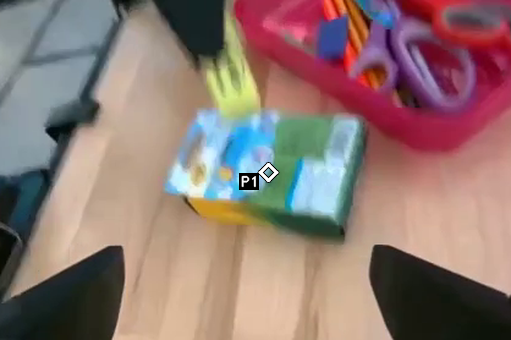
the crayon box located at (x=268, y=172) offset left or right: 1.0 inches right
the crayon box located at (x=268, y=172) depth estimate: 9.4 inches
